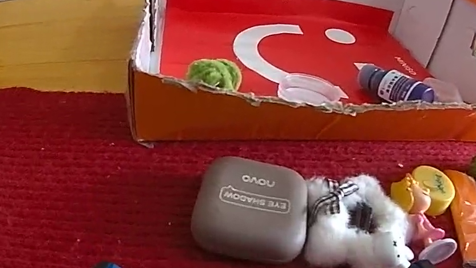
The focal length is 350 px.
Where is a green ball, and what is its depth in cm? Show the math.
Location: (214, 70)
Edge pixels: (188, 68), (241, 77)
Span in pixels = √((241 − 188)² + (77 − 68)²) = 54 px
Physical span ≈ 3.4 cm
Distance from the camera = focal length × physical span ÷ span in pixels = 350 × 3.4 ÷ 54 = 22.0 cm
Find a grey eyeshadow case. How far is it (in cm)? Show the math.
Location: (249, 217)
Edge pixels: (196, 199), (307, 223)
Span in pixels = √((307 − 196)² + (223 − 199)²) = 114 px
Physical span ≈ 5.0 cm
Distance from the camera = focal length × physical span ÷ span in pixels = 350 × 5.0 ÷ 114 = 15.4 cm
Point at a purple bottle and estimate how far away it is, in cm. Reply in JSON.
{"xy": [395, 85], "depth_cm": 23.8}
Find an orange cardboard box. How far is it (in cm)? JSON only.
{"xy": [320, 122], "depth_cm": 19.3}
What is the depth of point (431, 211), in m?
0.180
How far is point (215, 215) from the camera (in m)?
0.144
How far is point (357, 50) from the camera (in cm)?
32.5
